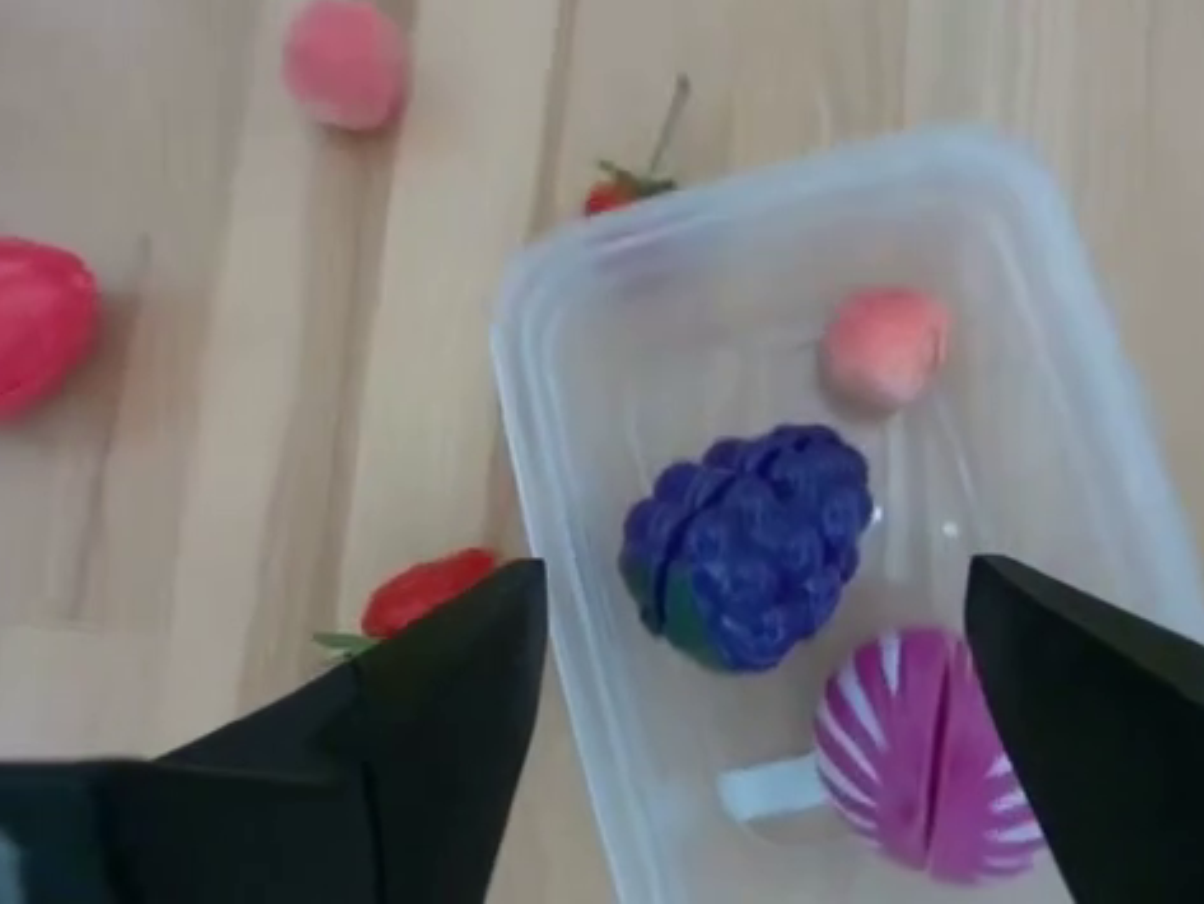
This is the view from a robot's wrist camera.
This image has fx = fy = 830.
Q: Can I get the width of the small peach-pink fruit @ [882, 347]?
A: 2.9 centimeters
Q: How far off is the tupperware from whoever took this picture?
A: 21.2 centimeters
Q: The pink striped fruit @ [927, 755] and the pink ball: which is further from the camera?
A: the pink ball
